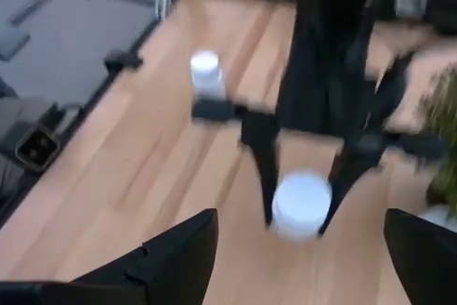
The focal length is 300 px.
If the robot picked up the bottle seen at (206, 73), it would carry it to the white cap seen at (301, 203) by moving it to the right in the frame.
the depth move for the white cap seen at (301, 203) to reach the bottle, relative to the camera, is farther
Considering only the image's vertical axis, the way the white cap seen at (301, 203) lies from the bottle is down.
